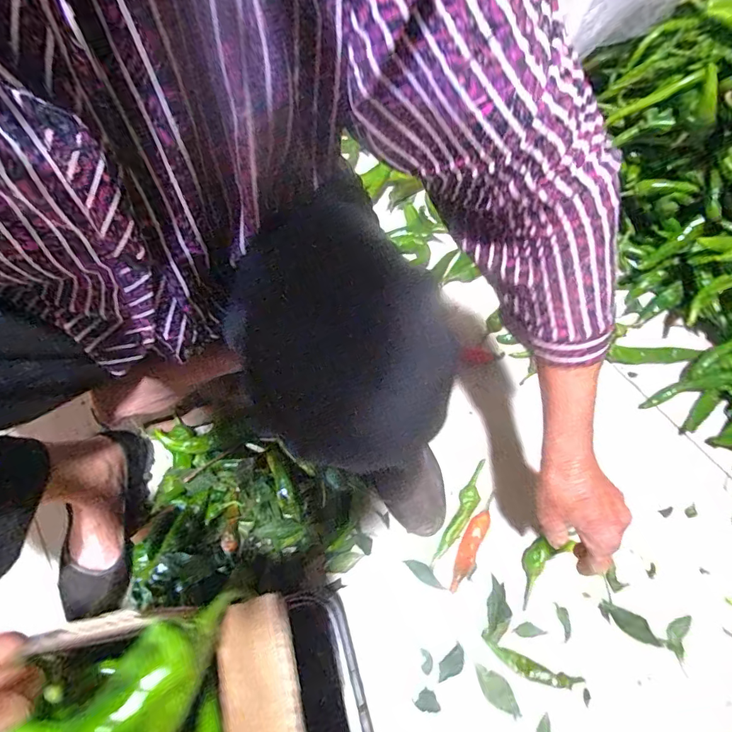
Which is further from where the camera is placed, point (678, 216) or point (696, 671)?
point (678, 216)

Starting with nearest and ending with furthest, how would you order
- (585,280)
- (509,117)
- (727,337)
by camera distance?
(509,117) → (585,280) → (727,337)

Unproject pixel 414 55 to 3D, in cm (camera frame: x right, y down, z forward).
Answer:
(2.3, -15.0, 22.1)

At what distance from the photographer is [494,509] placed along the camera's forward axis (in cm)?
61.1

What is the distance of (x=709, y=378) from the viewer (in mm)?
655

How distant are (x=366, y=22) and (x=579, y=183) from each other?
0.16 meters

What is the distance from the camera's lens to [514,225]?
1.054ft

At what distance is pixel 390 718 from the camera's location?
493 mm

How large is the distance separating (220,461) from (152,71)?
0.51 m

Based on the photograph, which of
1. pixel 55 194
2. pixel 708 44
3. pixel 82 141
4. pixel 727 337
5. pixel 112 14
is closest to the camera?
pixel 112 14

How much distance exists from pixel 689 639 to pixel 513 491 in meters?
0.24

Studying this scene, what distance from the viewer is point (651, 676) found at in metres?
0.51

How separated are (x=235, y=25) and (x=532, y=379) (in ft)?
1.96

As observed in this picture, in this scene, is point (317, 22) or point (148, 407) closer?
point (317, 22)

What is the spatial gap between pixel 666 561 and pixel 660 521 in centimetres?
4.9

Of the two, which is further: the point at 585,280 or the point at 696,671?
the point at 696,671

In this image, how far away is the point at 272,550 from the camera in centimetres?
57.1

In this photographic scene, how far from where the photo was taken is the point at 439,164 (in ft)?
0.94

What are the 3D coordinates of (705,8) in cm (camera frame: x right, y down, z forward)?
(42.4, -44.6, 57.9)

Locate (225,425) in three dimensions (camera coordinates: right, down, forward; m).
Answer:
(-0.199, 0.085, 0.640)

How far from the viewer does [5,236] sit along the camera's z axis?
236mm

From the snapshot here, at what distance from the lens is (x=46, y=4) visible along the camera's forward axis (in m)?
0.15

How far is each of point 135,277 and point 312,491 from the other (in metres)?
0.39
